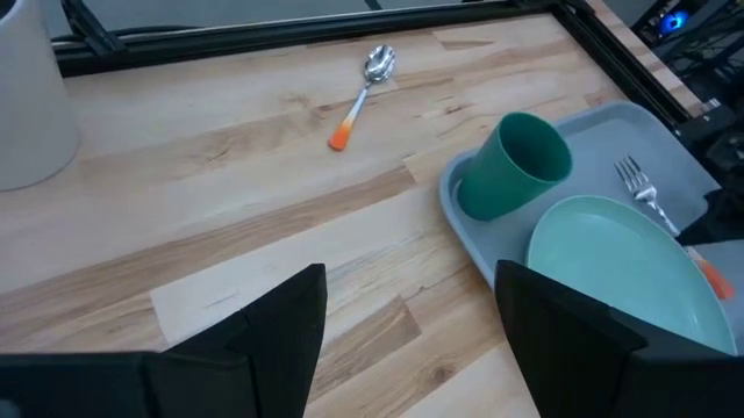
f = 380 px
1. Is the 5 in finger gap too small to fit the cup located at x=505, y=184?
no
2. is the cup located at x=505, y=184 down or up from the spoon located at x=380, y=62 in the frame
down
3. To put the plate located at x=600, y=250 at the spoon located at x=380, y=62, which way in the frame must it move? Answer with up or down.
up
